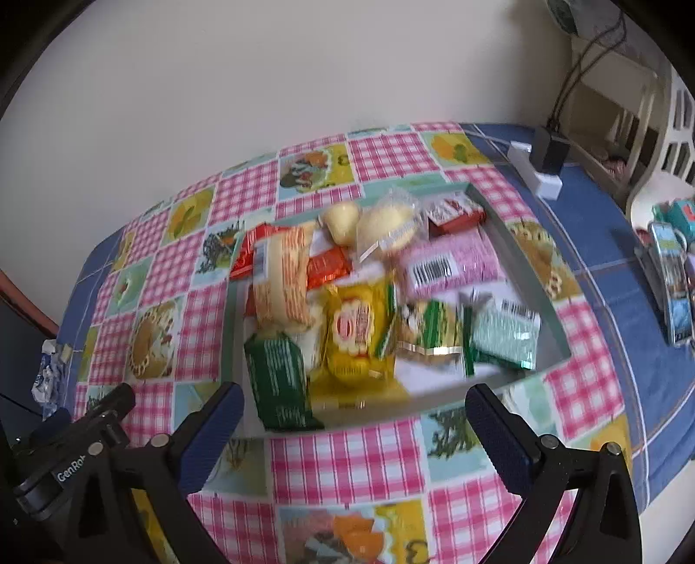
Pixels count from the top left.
Of the black plug at x=543, y=165 and the yellow packet at x=356, y=330, which is a longer way from the camera?
black plug

Which one is more in the foreground, the dark green packet at x=278, y=382 or the surface at x=494, y=194?
dark green packet at x=278, y=382

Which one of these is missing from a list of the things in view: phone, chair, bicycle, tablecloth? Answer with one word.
Bicycle

Now find how far the black plug at x=543, y=165 is from the pink packet at x=452, y=263. Give it in cm. Leave out the unit.
23.9

How far is the pink packet at x=452, y=263 from me, looking through this camera? Give it in cm. Leave out the unit.
21.1

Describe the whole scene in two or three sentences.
A shallow tray filled with colourful packets and a couple of pale rounded items sits on a table covered with a pink-checked, patchwork-style tablecloth. A blue cloth shows around the edges, with a black plug in a white power strip at the back and a white plastic chair on the right. The dark jaws of a gripper reach in from the bottom of the view.

